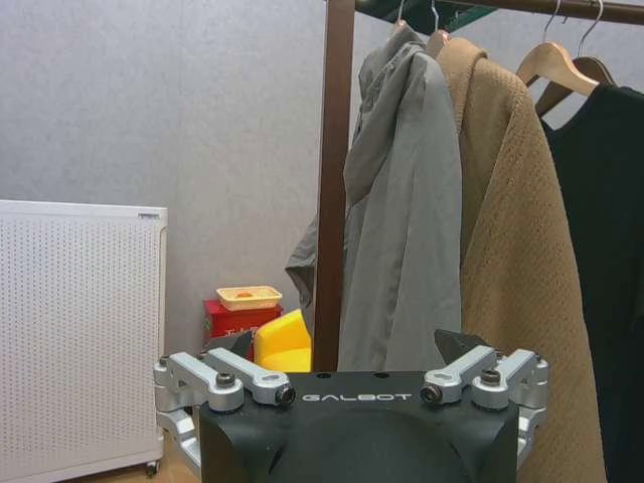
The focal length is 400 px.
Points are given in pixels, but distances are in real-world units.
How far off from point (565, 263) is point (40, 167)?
74.02 inches

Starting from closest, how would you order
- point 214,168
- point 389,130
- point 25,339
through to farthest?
point 389,130 < point 25,339 < point 214,168

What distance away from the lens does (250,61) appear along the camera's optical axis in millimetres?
1938

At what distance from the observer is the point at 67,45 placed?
5.219 feet

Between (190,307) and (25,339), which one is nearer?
(25,339)

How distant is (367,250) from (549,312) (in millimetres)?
194

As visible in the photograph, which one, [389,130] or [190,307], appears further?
[190,307]

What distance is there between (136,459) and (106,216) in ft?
3.240

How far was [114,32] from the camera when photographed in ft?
5.447

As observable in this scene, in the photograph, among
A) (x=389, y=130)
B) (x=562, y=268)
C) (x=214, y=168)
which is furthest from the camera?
(x=214, y=168)

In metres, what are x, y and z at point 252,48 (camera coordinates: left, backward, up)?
(0.352, -1.936, 0.981)

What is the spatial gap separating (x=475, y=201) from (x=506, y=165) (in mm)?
53

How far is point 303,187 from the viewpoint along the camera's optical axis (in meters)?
2.153

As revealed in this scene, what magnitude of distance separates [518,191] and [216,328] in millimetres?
1750

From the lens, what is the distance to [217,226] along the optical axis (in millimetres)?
1966

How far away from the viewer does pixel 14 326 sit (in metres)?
1.330

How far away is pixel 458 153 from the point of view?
0.333 m

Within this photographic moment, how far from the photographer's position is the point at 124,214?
1437mm

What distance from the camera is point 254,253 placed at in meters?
2.073

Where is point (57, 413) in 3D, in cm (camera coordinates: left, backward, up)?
(96.9, -143.3, -60.1)

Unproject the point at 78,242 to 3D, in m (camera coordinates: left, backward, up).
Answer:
(0.863, -1.387, 0.022)

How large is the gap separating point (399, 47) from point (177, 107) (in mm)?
1610

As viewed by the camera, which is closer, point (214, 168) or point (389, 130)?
point (389, 130)
